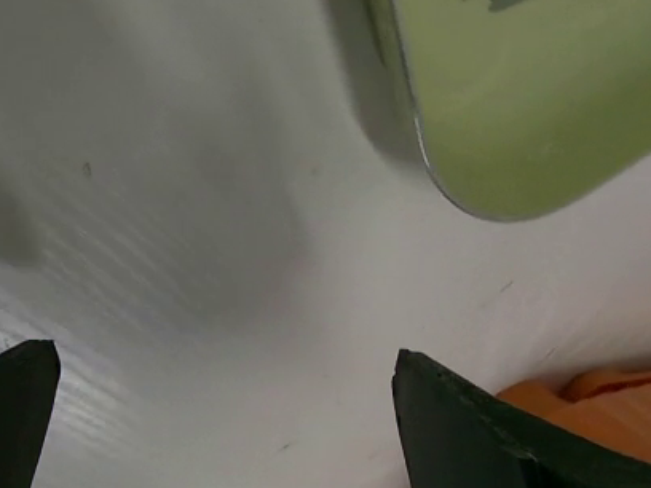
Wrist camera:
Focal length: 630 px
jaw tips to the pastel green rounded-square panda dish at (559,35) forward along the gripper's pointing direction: 0.10 m
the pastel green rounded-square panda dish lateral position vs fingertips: 0.10 m to the right
